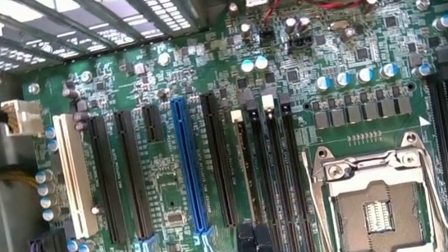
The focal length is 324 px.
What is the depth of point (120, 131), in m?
0.22
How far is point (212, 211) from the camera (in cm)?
22.2
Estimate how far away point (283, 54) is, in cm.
21.3
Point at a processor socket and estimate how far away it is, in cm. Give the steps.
Location: (376, 216)
Edge pixels: (320, 225), (440, 207)
Size in the image = sqrt((440 - 320)^2 + (225 - 207)^2) = 121 px
True size ≈ 7.7 cm
Depth = focal length * true size / size in the image = 324 * 7.7 / 121 = 20.6 cm
